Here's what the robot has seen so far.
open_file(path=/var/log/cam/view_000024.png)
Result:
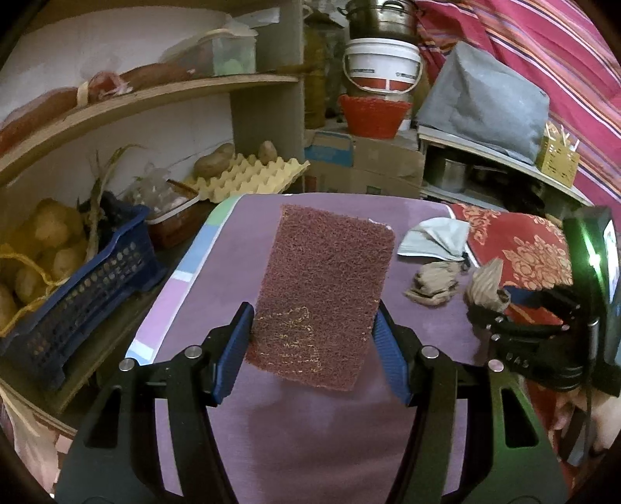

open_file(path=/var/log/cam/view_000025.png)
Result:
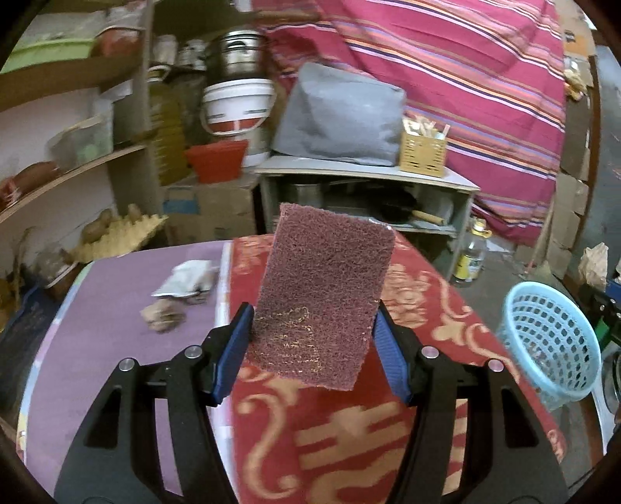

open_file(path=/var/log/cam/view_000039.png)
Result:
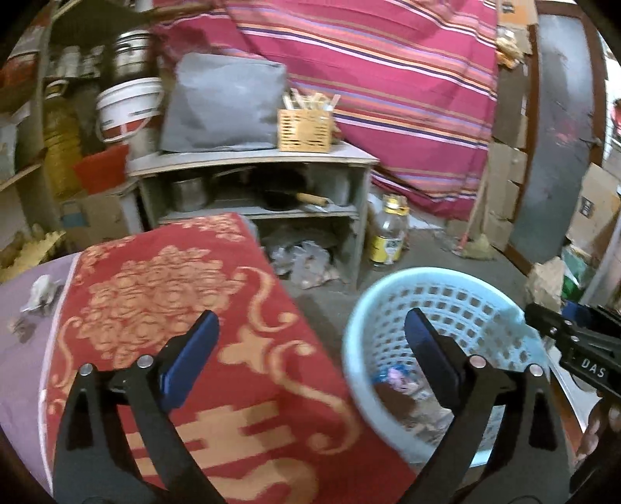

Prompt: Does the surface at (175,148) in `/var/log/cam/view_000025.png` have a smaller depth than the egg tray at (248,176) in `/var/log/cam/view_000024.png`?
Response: no

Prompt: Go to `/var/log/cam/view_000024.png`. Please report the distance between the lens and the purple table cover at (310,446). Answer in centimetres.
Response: ~11.8 centimetres

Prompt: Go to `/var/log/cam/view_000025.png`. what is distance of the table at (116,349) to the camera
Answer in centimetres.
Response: ~21.9 centimetres

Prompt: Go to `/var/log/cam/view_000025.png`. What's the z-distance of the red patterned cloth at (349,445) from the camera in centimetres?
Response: ~15.3 centimetres

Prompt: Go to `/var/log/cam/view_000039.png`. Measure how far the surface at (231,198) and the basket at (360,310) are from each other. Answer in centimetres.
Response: ~76.4 centimetres

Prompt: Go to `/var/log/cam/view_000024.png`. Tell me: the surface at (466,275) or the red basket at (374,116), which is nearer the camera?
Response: the surface at (466,275)

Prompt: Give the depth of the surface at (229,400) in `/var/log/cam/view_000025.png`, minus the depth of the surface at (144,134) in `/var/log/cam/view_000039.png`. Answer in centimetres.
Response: -49.4 centimetres

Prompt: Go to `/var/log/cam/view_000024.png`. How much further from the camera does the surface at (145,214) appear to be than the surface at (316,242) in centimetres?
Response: ~18.2 centimetres

